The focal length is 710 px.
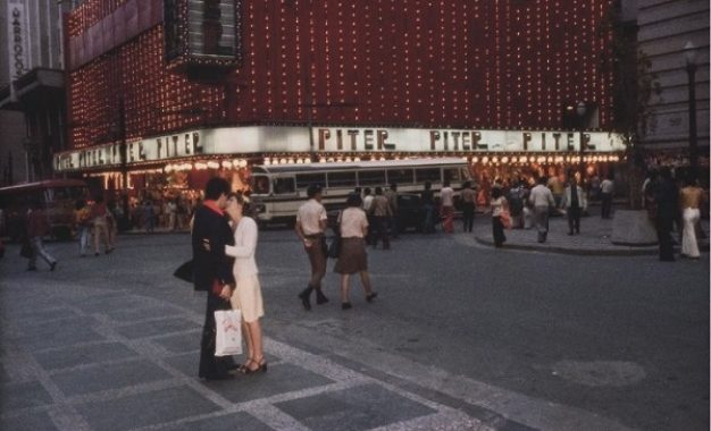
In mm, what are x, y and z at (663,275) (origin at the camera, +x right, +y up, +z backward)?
(5124, -991, -11836)

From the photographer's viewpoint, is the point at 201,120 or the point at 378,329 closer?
the point at 378,329

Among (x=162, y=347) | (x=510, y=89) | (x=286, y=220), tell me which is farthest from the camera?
(x=510, y=89)

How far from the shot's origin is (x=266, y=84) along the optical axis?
37.1 meters

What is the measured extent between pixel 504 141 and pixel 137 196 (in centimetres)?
2427

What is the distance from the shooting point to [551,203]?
17828 millimetres

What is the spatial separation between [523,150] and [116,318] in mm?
39095

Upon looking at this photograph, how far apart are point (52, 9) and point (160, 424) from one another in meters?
75.5

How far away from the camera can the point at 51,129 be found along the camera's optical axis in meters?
66.8

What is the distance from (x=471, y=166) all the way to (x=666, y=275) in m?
32.0

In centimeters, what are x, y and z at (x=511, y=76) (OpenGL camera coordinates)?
(998, 889, -4550)

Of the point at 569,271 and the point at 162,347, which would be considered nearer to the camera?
the point at 162,347

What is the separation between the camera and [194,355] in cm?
721

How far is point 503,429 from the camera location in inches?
187

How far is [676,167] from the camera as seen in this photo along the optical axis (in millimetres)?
23000

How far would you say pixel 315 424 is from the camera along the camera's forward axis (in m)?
4.90

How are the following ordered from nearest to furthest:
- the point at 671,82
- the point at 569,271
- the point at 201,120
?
the point at 569,271 → the point at 671,82 → the point at 201,120

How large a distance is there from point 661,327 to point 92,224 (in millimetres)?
17437

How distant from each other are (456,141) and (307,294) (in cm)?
3346

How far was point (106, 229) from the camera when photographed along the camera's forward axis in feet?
68.3

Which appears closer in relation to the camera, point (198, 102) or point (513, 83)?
point (198, 102)

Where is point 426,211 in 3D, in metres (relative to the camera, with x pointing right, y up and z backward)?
(2.37, 0.13, -23.73)

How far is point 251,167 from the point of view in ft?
109
